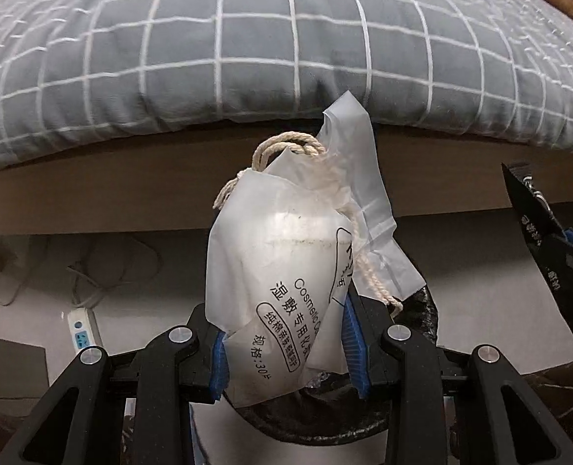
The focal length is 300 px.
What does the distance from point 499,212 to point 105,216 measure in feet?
2.992

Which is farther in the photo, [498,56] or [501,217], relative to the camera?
[501,217]

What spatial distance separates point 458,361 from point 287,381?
0.178 feet

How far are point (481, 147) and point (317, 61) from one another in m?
0.205

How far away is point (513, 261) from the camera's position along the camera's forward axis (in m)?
0.652

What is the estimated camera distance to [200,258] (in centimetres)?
62.6

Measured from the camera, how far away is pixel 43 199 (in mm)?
270

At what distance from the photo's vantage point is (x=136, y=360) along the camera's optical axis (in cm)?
7.1

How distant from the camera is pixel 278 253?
7.9 centimetres

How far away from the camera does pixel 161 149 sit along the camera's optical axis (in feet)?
0.750

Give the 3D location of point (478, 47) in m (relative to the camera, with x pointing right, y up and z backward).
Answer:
(0.152, 0.141, -0.169)

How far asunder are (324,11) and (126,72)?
137 mm

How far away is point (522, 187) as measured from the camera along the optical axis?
0.127 meters

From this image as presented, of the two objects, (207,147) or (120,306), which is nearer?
(207,147)

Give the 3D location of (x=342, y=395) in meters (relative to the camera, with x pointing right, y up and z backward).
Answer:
(0.078, -0.230, -0.377)

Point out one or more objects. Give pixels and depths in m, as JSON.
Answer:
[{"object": "white drawstring bag", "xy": [285, 277], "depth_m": 0.079}, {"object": "bed", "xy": [241, 30], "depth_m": 0.157}, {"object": "black-lined trash bin", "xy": [340, 419], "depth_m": 0.310}]

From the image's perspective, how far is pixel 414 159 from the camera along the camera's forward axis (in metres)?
0.275

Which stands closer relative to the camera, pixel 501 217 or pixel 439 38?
pixel 439 38
